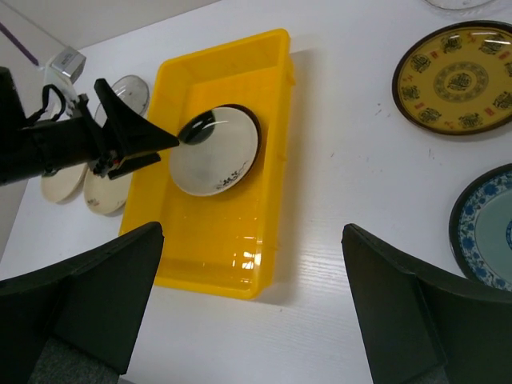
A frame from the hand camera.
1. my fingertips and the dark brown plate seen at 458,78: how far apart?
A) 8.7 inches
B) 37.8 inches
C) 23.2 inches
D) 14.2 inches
D
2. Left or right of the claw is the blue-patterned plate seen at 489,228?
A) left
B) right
B
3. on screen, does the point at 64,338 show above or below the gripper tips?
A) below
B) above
A
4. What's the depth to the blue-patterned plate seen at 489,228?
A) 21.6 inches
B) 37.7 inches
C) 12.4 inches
C
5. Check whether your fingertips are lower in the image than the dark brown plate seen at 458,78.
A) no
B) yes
B
